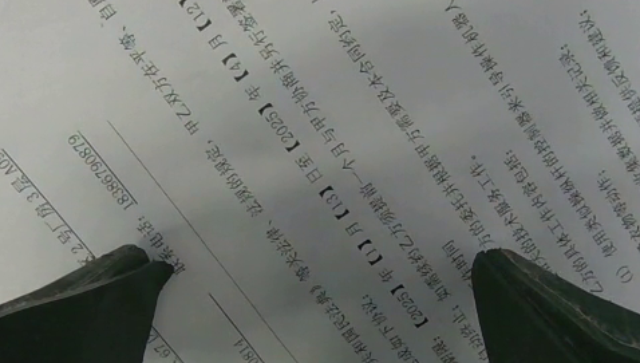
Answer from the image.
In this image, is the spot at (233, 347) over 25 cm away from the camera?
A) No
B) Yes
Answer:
A
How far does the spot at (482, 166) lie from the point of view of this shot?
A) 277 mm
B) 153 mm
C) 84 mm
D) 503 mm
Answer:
B
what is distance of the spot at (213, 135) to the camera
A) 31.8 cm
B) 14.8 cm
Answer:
B
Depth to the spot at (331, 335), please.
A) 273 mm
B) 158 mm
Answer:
B
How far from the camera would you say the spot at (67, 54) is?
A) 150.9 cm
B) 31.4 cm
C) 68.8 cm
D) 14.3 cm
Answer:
D
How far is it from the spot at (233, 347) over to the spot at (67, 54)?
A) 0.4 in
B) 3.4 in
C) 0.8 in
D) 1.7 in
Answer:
B
